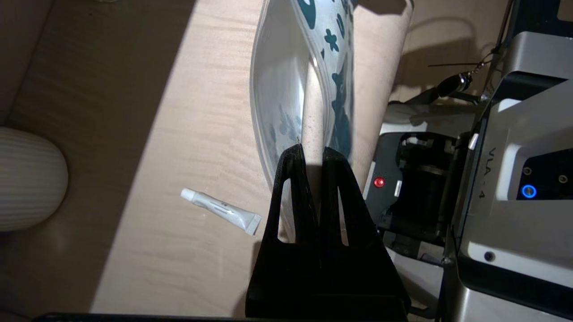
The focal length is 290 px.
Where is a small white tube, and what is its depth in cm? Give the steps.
Position in the image: (245, 219)
Endpoints: (183, 189), (257, 226)
Apparent size = sqrt((257 - 183)^2 + (226 - 189)^2) = 83 px
Physical size: about 7.4 cm
Depth = focal length * physical size / apparent size = 290 * 7.4 / 83 = 25.9 cm
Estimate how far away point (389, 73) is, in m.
0.273
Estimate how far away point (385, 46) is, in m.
0.270
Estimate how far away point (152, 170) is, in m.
0.271
